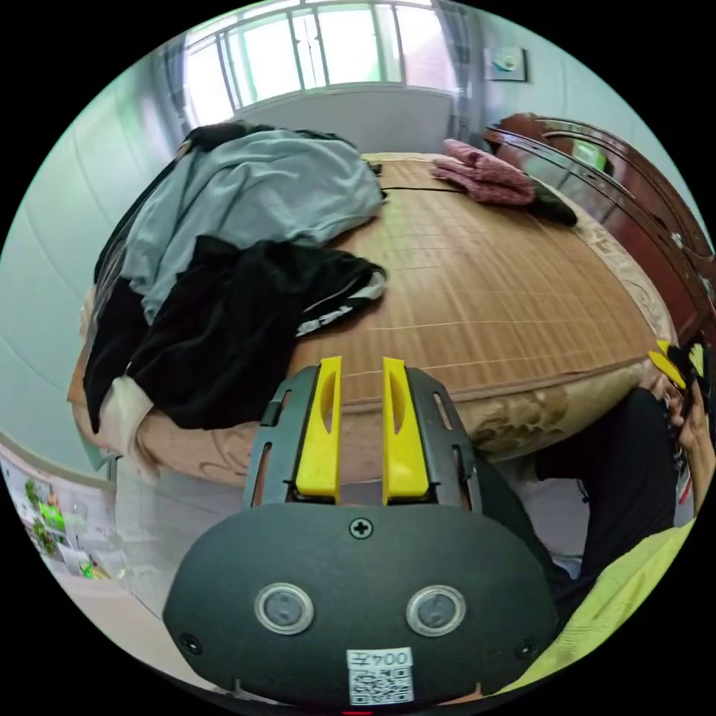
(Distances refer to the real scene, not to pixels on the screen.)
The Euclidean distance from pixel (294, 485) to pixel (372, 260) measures 408 mm.
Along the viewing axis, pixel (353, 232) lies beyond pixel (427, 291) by 116 mm.
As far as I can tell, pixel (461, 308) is 313 mm from the camera.
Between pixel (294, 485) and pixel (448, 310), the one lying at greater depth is pixel (448, 310).
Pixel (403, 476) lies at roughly 65 mm from the camera.
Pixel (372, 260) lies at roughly 384 mm from the camera.
